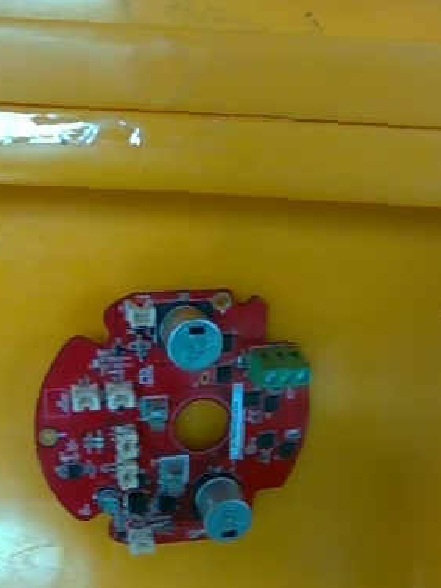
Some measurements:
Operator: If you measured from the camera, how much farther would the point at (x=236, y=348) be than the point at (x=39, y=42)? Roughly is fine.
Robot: Roughly 9 centimeters
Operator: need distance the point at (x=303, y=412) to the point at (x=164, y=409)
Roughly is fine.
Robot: Roughly 5 centimeters
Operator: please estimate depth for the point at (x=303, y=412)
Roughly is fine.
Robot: Roughly 21 centimeters
